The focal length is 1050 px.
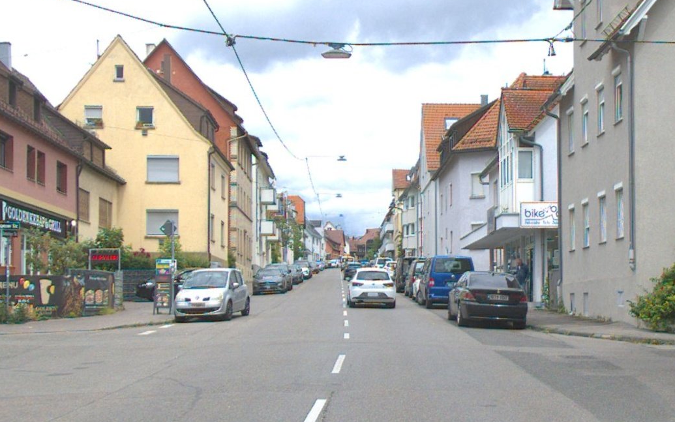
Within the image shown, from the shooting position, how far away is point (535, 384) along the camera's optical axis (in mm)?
14095

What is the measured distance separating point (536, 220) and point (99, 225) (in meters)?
25.2

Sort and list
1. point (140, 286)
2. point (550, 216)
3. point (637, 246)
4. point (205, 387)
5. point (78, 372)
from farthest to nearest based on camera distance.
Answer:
point (140, 286) → point (550, 216) → point (637, 246) → point (78, 372) → point (205, 387)

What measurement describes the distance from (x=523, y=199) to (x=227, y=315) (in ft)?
46.0

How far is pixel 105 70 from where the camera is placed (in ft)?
200

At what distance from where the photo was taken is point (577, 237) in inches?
1283

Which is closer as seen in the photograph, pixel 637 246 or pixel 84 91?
pixel 637 246

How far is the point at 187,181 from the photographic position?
6039cm

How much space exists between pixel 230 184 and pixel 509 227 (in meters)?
38.0

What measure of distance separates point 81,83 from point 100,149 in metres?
5.80

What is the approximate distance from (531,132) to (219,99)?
43.1 metres

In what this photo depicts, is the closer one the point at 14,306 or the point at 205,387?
the point at 205,387

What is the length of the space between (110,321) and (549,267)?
17290mm

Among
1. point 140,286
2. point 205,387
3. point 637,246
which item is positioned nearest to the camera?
point 205,387

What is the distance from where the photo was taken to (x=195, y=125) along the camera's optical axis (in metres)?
63.2

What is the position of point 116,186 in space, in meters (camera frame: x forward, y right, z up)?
(59.76, -12.11, 1.25)

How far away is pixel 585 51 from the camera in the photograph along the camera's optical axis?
31564 millimetres

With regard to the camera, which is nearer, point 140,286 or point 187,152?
point 140,286

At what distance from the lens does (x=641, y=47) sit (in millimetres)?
26075

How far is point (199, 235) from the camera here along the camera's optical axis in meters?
60.1

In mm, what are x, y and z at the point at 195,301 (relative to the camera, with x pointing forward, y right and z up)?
(32427, -4255, -2605)

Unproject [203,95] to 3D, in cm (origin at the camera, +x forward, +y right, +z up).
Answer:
(7708, -945, 784)

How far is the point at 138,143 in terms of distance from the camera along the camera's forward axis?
2385 inches
